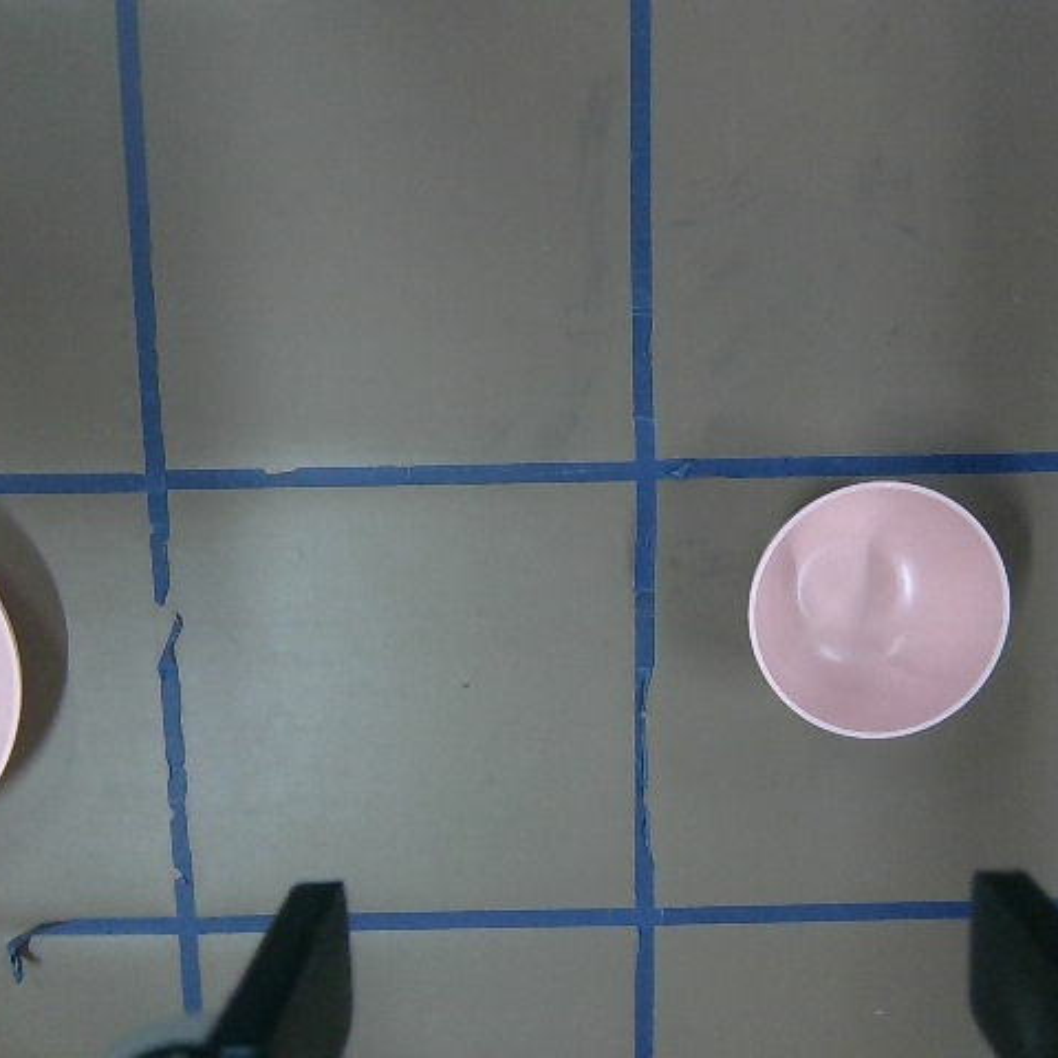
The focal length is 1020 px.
the small deep pink bowl @ [876, 609] real width: 0.119m
